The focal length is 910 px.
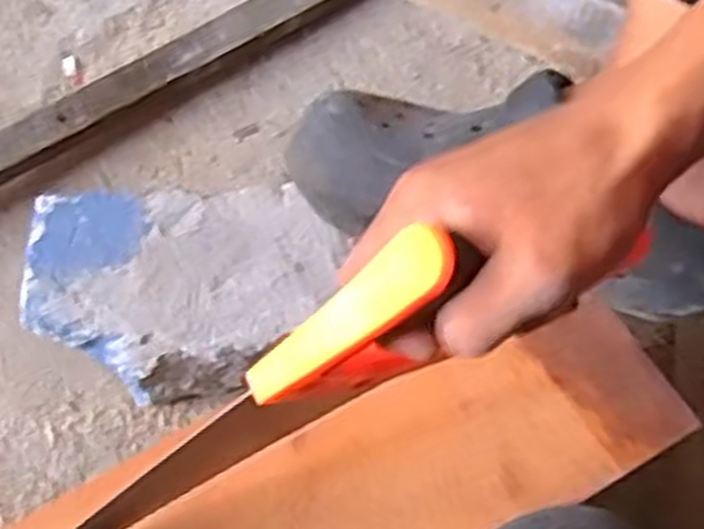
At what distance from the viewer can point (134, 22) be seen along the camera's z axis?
691mm

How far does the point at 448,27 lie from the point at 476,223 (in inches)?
17.33

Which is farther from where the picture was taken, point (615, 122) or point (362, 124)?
point (362, 124)

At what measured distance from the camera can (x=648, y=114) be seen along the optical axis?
0.325 m

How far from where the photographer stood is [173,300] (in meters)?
0.541

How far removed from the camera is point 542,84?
55.1 cm

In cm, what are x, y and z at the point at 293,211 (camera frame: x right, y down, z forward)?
(-3.8, -3.3, 57.6)

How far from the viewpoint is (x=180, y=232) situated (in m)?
0.556

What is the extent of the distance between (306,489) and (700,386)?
0.296 metres

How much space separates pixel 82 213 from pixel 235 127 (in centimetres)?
16.4

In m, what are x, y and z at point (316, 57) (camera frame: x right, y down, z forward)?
(-0.029, -0.157, 0.705)

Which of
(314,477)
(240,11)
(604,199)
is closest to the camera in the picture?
(604,199)

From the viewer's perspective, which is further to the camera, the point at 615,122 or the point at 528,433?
the point at 528,433

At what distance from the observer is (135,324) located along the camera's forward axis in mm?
532

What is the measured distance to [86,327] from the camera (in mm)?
528

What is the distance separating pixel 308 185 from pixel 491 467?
19.4 centimetres

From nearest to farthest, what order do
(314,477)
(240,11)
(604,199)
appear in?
(604,199)
(314,477)
(240,11)

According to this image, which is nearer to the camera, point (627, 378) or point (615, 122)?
point (615, 122)

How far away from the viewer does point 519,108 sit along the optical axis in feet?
1.785

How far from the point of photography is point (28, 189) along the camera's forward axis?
628 mm

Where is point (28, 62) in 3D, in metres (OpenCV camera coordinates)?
(-0.242, -0.152, 0.664)

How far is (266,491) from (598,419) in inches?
7.70

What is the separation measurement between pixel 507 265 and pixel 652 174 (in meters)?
0.057
